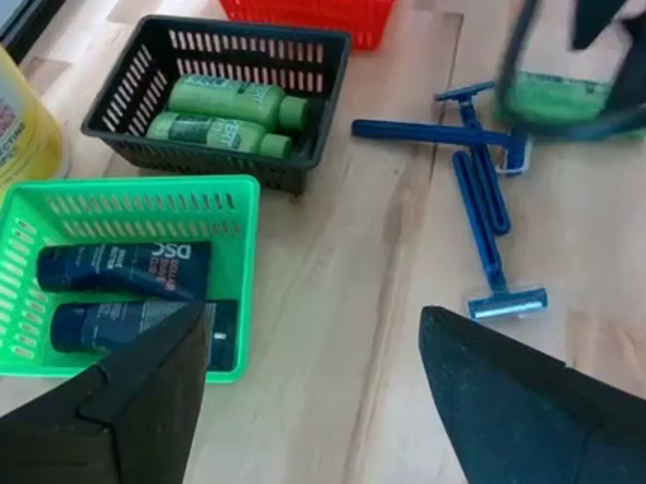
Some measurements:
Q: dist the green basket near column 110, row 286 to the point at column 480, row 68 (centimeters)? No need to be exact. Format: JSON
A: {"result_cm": 30}
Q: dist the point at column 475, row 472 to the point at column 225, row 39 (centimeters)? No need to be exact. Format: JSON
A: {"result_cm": 33}
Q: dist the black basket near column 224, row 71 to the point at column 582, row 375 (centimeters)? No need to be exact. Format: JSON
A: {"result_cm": 34}
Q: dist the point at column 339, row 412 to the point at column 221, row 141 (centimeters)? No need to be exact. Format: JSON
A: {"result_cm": 18}
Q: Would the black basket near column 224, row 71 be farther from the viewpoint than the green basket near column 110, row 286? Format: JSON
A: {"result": true}
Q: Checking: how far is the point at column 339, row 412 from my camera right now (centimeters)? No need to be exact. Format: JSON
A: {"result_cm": 26}
